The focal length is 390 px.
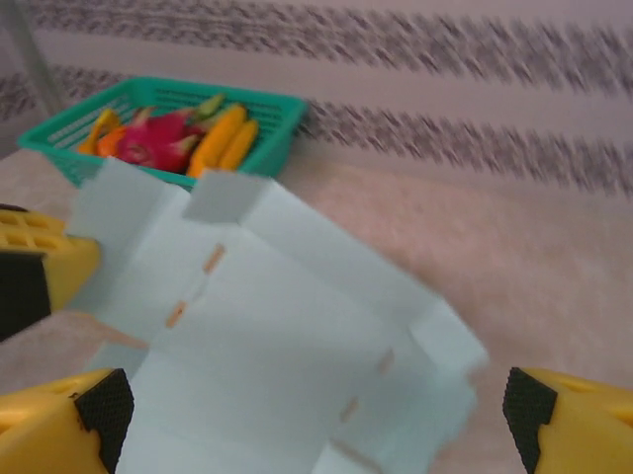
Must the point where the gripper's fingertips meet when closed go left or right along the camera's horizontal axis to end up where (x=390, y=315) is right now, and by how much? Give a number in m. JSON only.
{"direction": "right", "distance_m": 0.050}

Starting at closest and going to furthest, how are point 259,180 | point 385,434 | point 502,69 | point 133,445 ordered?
point 259,180 < point 133,445 < point 385,434 < point 502,69

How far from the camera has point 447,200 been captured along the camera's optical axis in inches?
23.18

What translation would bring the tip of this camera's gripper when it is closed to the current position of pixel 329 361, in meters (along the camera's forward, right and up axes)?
(0.179, 0.009, -0.049)

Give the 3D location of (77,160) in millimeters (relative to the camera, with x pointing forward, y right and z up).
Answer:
(499, -309, 105)

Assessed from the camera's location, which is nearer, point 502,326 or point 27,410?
point 27,410

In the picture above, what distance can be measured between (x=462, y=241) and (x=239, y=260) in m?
0.368

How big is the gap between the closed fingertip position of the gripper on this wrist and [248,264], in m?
0.164

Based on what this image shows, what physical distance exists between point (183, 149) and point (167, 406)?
0.418m

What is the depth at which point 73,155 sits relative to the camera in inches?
19.64

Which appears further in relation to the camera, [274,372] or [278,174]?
[278,174]

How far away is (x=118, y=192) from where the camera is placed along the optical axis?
21.2cm

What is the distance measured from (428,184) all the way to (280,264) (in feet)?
1.423

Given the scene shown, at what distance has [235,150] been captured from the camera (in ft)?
1.978

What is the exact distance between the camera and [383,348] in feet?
0.904

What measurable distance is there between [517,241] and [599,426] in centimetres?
51.0

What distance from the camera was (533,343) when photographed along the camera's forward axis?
407 mm

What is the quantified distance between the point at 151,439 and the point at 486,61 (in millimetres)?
542

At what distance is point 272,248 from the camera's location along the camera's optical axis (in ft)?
0.822

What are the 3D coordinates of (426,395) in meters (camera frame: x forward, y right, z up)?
(0.277, 0.079, -0.110)

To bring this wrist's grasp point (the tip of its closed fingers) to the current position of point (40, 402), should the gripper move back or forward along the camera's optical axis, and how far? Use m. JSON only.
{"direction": "back", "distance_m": 0.021}

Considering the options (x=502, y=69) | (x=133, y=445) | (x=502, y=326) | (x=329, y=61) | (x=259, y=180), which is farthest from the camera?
(x=329, y=61)

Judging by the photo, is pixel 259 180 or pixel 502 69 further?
pixel 502 69

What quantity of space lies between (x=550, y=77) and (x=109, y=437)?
57.5 cm

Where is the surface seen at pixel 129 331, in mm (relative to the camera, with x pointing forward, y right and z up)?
(243, -118, -57)

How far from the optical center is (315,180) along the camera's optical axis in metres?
0.634

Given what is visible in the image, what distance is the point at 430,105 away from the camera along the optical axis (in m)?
0.554
